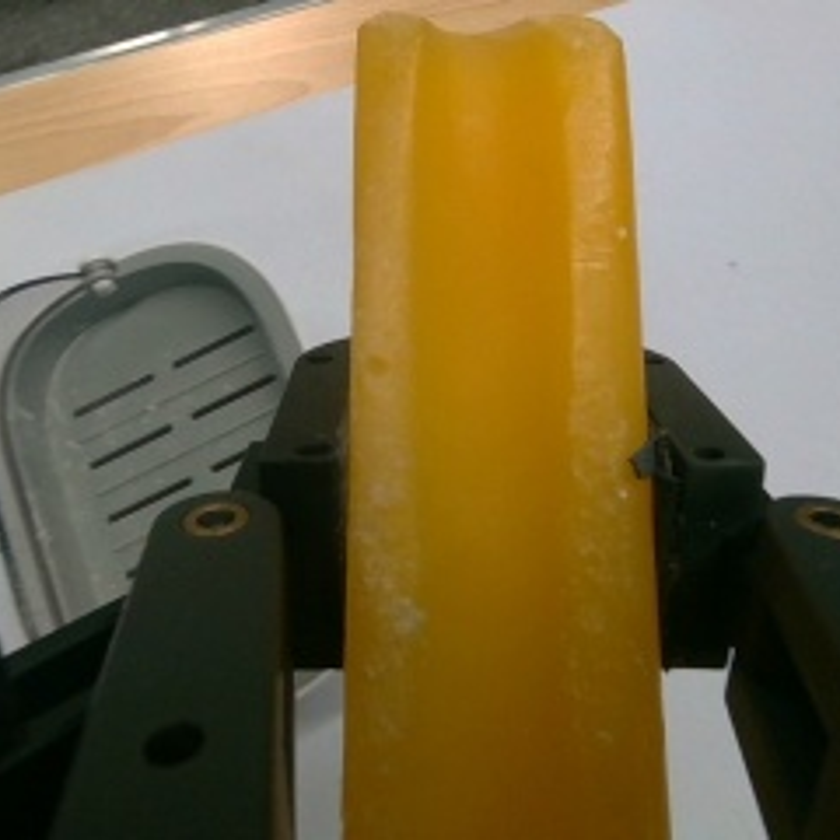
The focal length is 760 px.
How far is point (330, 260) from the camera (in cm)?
26.8
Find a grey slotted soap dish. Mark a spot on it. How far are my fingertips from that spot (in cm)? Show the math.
Where the fingertips would meet: at (498, 433), depth ≈ 11.2 cm
Grey slotted soap dish: at (134, 397), depth ≈ 20.7 cm
Forward = object depth − fingertip depth = 20.7 − 11.2 = 9.5 cm
Right of the fingertips ≈ -9.1 cm
Down from the fingertips ≈ -0.8 cm
Total distance = √(forward² + right² + down²) = √(9.5² + (-9.1)² + (-0.8)²) = 13.2 cm
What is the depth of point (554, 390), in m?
0.084
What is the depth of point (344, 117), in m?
0.289
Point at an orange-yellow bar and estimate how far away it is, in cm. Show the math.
Pixel: (498, 670)
Edge pixels: (351, 428), (645, 428)
Size in pixels = 645 − 351 = 294 px
Actual size ≈ 3.2 cm
Depth = focal length × actual size ÷ size in pixels = 760 × 3.2 ÷ 294 = 8.3 cm
